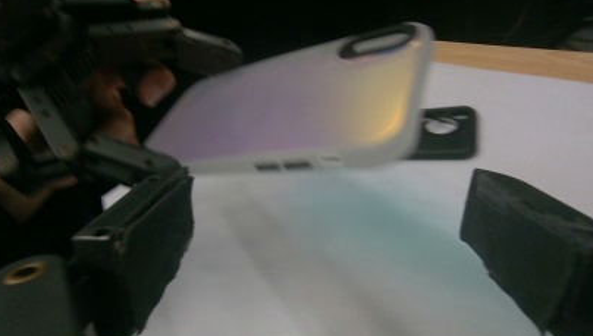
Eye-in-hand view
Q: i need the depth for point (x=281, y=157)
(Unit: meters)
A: Close to 0.106 m.
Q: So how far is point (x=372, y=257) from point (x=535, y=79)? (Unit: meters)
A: Looks like 0.282 m.
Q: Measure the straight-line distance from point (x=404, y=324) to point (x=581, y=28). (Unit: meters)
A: About 1.906 m apart.
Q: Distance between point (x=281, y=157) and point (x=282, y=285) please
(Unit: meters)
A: It's about 0.193 m.
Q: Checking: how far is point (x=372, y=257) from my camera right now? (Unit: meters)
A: The camera is 0.260 m from point (x=372, y=257).
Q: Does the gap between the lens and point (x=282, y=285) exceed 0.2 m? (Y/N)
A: Y
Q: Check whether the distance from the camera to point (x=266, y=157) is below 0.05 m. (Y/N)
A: N
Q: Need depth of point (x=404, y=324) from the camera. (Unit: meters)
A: About 0.212 m.
